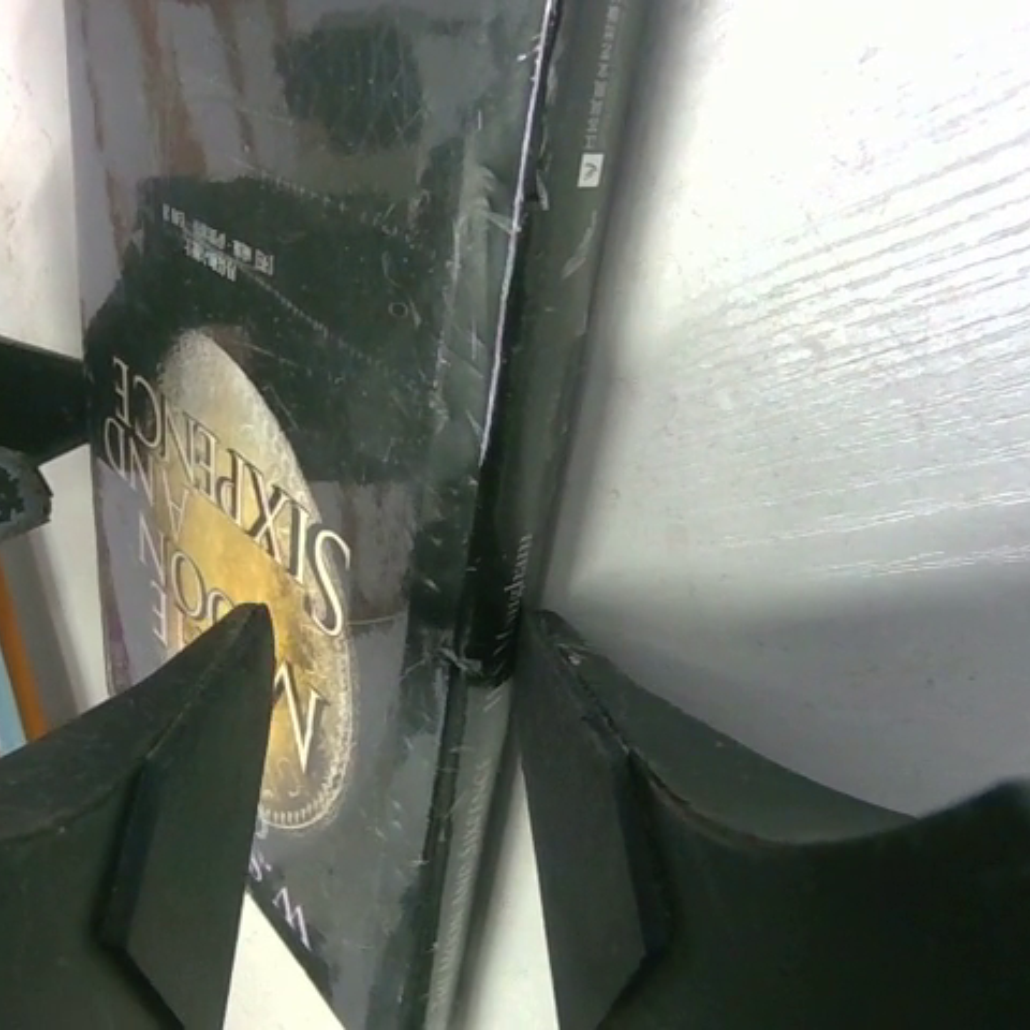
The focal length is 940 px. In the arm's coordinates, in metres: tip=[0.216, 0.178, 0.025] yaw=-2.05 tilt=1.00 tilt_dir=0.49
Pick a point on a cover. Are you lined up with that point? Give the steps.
Cover: at (318, 162)
Spot straight below the gripper: (394, 625)
Gap right in the image ~ -0.020 m
Gap up in the image ~ 0.069 m
Image right, in the arm's axes = (cos(yaw), sin(yaw)) = (cos(-2.05), sin(-2.05)) = (-0.461, -0.887)
Image up, in the arm's axes = (-sin(yaw), cos(yaw)) = (0.887, -0.461)
Move = gap right * image right + gap up * image up = -0.020 * (-0.461, -0.887) + 0.069 * (0.887, -0.461) = (0.070, -0.014) m
Goal = tip + move = (0.216, 0.178) + (0.070, -0.014) = (0.286, 0.164) m
Distance to move = sqrt(0.070**2 + (-0.014)**2) = 0.071 m
Lined up (within 0.02 m)? 0.071 >= 0.02, so no
